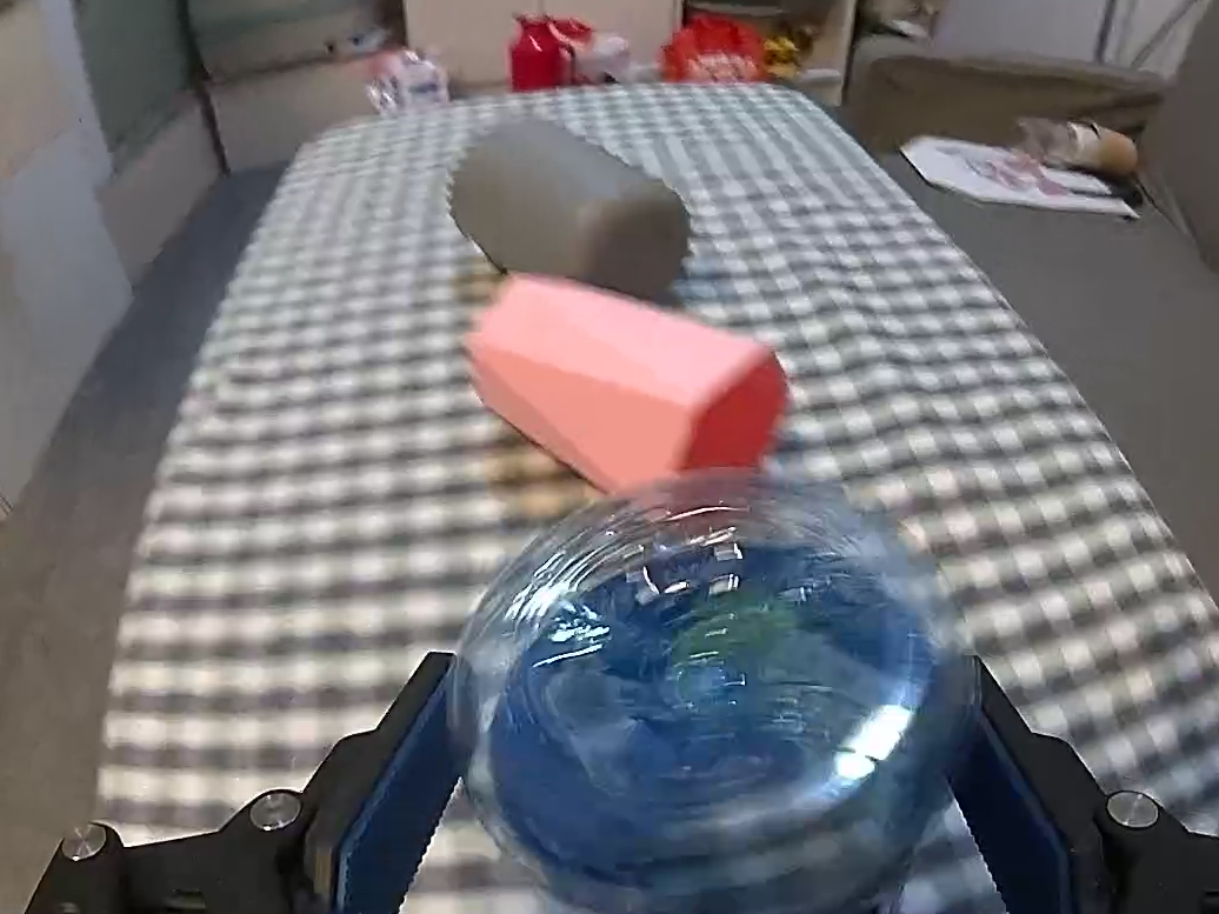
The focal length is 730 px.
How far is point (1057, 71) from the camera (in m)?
0.902
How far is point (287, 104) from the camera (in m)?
1.473
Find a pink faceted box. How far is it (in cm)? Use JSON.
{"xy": [640, 394], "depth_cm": 19.7}
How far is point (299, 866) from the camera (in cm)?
6.5
